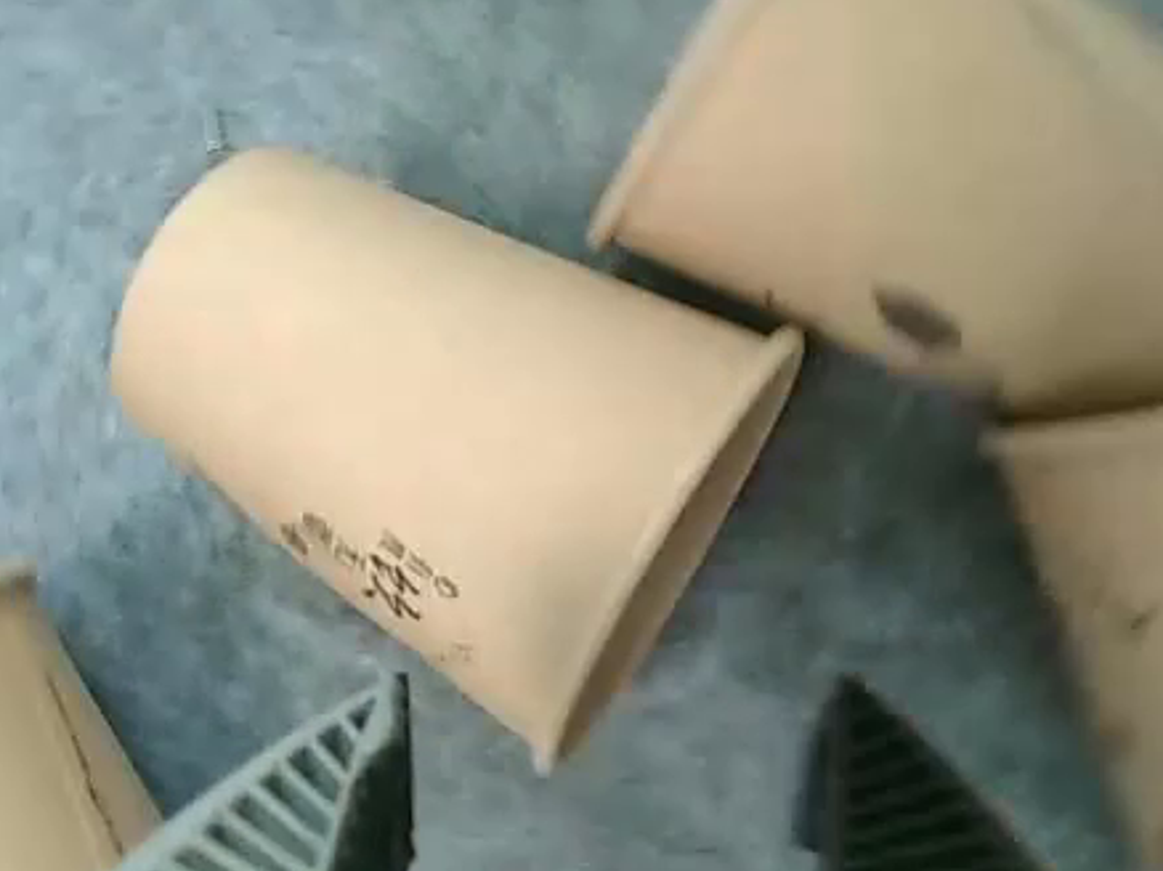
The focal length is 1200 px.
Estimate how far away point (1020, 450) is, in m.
0.168
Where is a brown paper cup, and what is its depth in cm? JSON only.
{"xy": [489, 436], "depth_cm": 14.5}
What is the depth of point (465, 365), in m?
0.148
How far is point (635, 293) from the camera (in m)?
0.158
